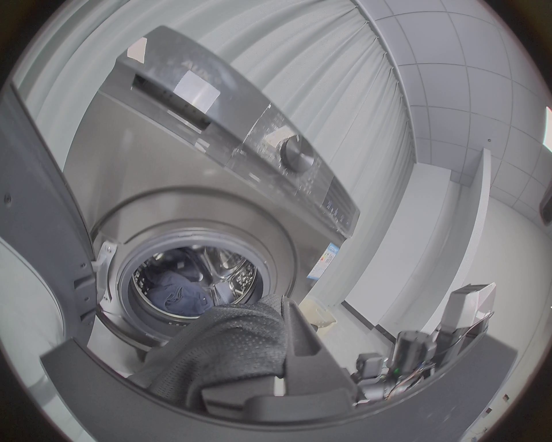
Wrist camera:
depth at the spot at column 234, row 199: 22.2 centimeters
foreground pick, the spot at column 151, row 197 vs the spot at column 392, row 302: The spot at column 151, row 197
sensor-to-spot at column 255, row 164 distance: 20.6 centimeters
depth of the spot at column 151, row 132: 13.0 centimeters
range to the spot at column 366, row 169: 113.2 centimeters
depth of the spot at column 367, row 117: 95.2 centimeters
